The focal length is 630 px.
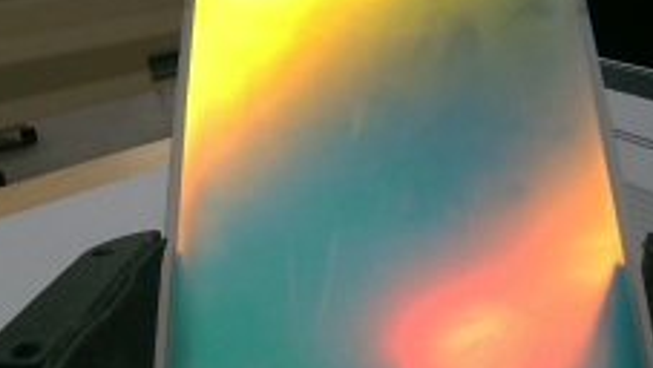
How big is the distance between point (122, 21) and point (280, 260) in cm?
145.2

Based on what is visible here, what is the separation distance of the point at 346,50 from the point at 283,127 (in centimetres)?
1.6

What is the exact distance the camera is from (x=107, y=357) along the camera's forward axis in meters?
0.073

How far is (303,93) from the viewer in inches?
3.76

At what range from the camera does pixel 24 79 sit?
1341mm

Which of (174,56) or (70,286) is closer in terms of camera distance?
(70,286)

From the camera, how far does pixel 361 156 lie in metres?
0.091

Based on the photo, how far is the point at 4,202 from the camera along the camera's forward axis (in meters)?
0.455

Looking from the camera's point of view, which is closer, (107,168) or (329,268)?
(329,268)

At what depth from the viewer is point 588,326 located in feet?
0.263

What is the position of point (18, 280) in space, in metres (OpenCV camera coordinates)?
(-0.164, 0.052, 0.331)

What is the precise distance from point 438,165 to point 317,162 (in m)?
0.017

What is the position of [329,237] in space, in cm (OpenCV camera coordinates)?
(0.0, 0.7, 8.6)

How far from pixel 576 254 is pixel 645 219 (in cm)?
24.4

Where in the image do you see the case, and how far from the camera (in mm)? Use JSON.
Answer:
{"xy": [401, 248], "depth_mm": 85}

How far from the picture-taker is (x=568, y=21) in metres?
0.099

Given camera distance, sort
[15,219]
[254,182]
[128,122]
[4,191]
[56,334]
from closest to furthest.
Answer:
1. [56,334]
2. [254,182]
3. [15,219]
4. [4,191]
5. [128,122]

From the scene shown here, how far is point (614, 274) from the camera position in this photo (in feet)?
0.269
